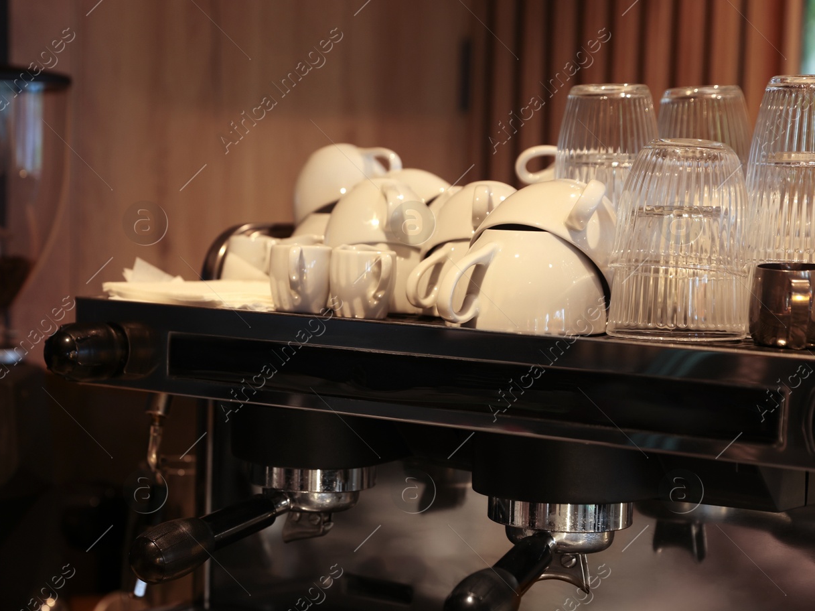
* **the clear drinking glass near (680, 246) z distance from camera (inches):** 34.2
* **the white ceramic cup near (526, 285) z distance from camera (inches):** 34.6
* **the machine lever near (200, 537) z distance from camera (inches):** 37.4
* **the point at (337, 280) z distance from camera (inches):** 37.0
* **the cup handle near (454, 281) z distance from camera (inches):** 34.8
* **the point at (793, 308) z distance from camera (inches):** 32.2
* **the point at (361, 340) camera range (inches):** 36.0
